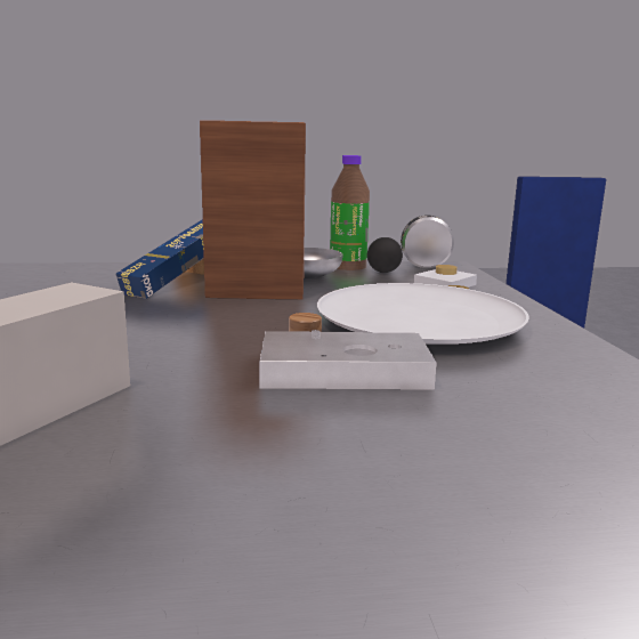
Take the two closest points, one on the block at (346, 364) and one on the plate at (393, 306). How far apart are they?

Approximately 5 millimetres.

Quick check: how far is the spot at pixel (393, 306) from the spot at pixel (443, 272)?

Approximately 168 millimetres.

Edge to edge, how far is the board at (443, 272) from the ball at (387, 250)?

Approximately 55 millimetres.

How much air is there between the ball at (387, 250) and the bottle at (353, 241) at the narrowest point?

Approximately 11 millimetres.

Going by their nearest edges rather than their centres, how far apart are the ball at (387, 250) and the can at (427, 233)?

Approximately 24 millimetres.

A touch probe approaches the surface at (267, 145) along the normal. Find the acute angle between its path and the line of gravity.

Approximately 90 deg.

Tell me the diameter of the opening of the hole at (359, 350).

Approximately 31 millimetres.

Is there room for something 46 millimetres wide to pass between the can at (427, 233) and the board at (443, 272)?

Yes.

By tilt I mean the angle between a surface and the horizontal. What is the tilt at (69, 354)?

Approximately 90 deg.

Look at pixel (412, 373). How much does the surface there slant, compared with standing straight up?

Approximately 0 deg.

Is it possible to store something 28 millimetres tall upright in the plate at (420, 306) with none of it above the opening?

No.

